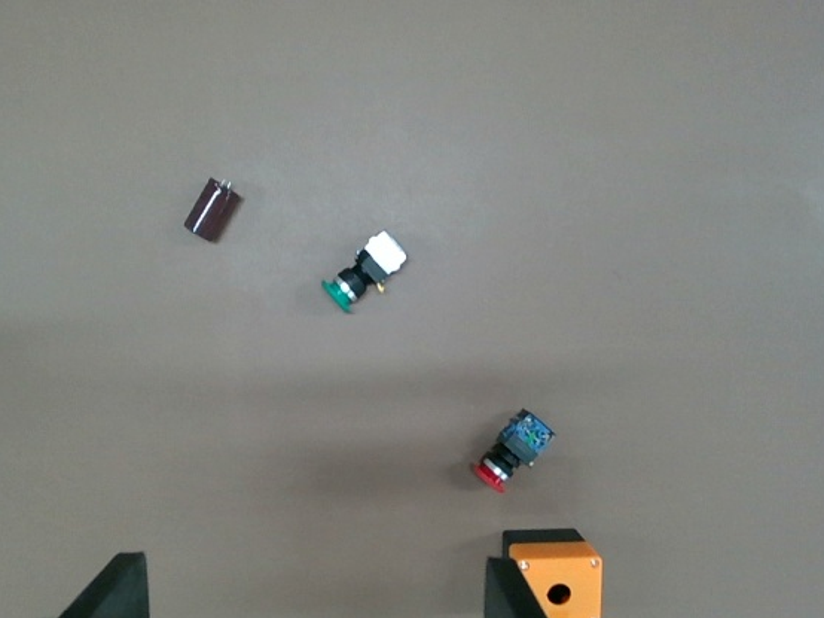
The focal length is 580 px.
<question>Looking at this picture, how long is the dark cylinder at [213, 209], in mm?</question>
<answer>approximately 54 millimeters</answer>
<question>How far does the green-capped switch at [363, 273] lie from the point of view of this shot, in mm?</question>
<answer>approximately 527 millimeters</answer>
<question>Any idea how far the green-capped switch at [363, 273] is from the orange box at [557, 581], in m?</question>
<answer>approximately 0.333 meters</answer>
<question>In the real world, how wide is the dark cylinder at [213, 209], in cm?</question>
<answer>approximately 3.3 centimeters</answer>
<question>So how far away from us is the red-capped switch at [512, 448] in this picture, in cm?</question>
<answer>approximately 54.2 centimeters</answer>
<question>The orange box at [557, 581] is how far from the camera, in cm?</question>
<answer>approximately 52.4 centimeters</answer>
